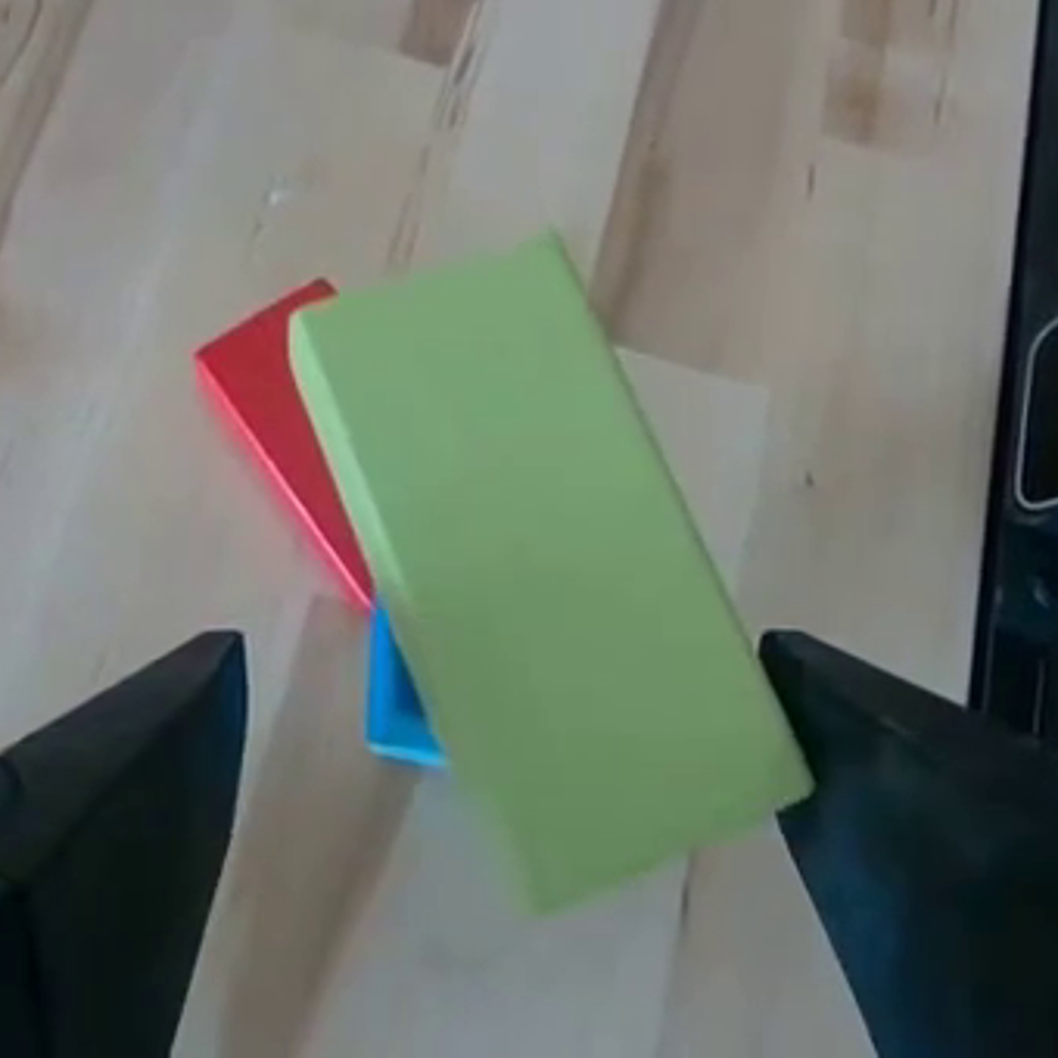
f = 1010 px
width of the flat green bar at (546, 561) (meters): 0.030
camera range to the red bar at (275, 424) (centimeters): 19.0
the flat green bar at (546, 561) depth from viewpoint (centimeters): 9.4
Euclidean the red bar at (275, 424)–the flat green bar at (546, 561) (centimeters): 10.6
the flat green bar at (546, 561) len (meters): 0.060
